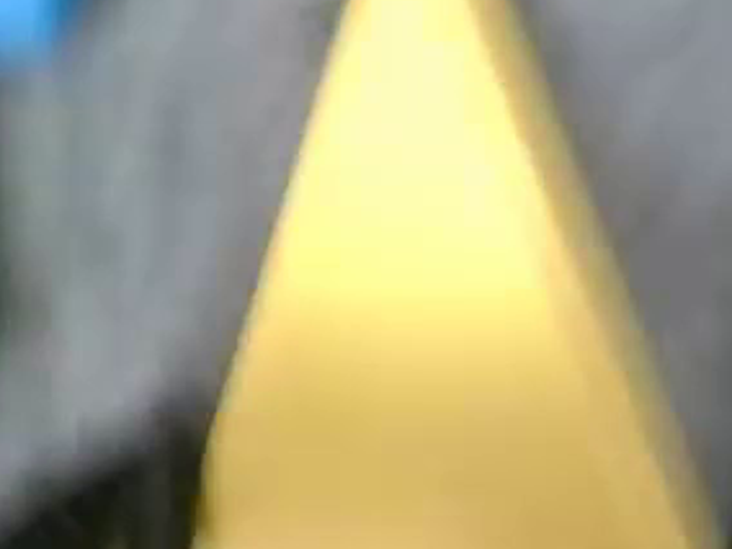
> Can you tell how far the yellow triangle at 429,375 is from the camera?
roughly 10.6 cm
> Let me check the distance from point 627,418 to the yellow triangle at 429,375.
roughly 1.8 cm
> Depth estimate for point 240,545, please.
roughly 11.6 cm
